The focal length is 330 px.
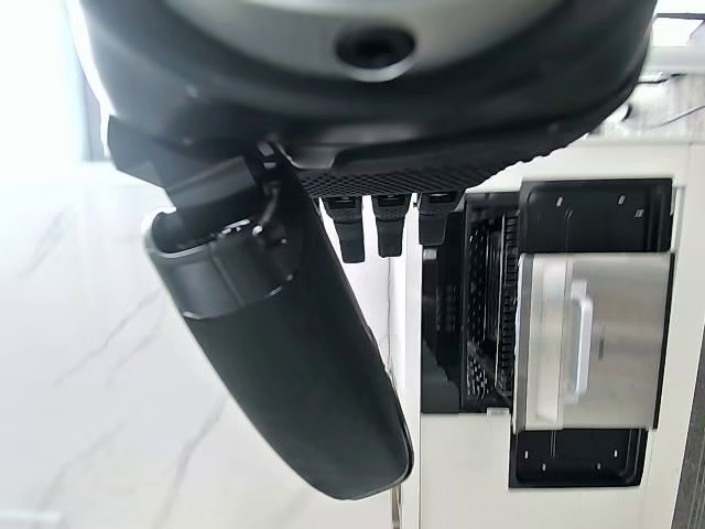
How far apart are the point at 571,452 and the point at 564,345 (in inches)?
7.40

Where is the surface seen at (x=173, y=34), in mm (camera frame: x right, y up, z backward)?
(-21, 29, -39)

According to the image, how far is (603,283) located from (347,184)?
0.561m

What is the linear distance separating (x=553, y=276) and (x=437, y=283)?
301 millimetres

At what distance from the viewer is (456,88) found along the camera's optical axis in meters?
0.046

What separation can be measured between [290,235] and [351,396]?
34 mm

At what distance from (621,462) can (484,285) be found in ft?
1.297

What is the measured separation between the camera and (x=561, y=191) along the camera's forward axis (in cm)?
49.3

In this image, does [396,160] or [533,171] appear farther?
[533,171]

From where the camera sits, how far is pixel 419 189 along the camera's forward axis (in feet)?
0.317

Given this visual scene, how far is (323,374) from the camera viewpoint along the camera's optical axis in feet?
0.204

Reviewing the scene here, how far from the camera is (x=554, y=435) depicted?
0.544 m

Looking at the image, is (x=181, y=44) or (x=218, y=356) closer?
(x=181, y=44)

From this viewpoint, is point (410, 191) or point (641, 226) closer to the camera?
point (410, 191)

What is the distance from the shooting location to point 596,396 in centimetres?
52.6

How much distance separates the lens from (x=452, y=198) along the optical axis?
0.134 meters

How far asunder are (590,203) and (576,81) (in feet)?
1.827

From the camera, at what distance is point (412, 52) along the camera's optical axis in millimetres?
42

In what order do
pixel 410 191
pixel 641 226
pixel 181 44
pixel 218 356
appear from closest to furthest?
pixel 181 44 → pixel 218 356 → pixel 410 191 → pixel 641 226

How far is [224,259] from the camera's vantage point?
51 millimetres

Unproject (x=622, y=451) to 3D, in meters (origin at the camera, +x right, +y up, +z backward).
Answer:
(0.448, -0.287, -0.545)

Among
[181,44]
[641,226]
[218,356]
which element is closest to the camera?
[181,44]

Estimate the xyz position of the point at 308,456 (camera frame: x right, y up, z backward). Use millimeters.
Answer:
(-9, -39, -72)
